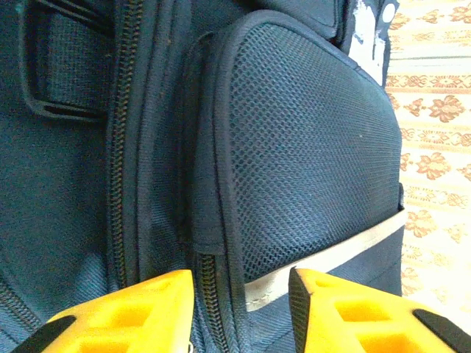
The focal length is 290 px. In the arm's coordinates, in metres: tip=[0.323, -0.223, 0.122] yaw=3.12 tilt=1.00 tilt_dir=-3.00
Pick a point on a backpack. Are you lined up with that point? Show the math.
Backpack: pixel (211, 137)
Going straight down, the gripper lands at: (228, 275)
Gap right in the image ≈ 0.010 m (measured parallel to the ground, though from here the point appears left of the landing spot)
Gap up in the image ≈ 0.044 m
Image right, in the arm's axes = (cos(yaw), sin(yaw)) = (cos(3.12), sin(3.12)) = (-1.000, 0.022)
Image up, in the arm's axes = (-sin(yaw), cos(yaw)) = (-0.022, -1.000)
Move = gap right × image right + gap up × image up = 0.010 × (-1.000, 0.022) + 0.044 × (-0.022, -1.000) = (-0.011, -0.044) m
New position = tip + move = (0.323, -0.223) + (-0.011, -0.044) = (0.312, -0.267) m
Distance to move = √((-0.011)² + (-0.044)²) = 0.045 m
Lined up (within 0.02 m)? 0.045 ≥ 0.02, so no
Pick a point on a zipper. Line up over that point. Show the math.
Zipper: pixel (126, 65)
Going straight down, the gripper lands at: (228, 275)
Gap right in the image ≈ -0.005 m
Gap up in the image ≈ 0.068 m
Image right, in the arm's axes = (cos(yaw), sin(yaw)) = (cos(3.12), sin(3.12)) = (-1.000, 0.022)
Image up, in the arm's axes = (-sin(yaw), cos(yaw)) = (-0.022, -1.000)
Move = gap right × image right + gap up × image up = -0.005 × (-1.000, 0.022) + 0.068 × (-0.022, -1.000) = (0.004, -0.068) m
New position = tip + move = (0.323, -0.223) + (0.004, -0.068) = (0.327, -0.291) m
Distance to move = √(0.004² + (-0.068)²) = 0.068 m
Already lined up (within 0.02 m)? 0.068 ≥ 0.02, so no
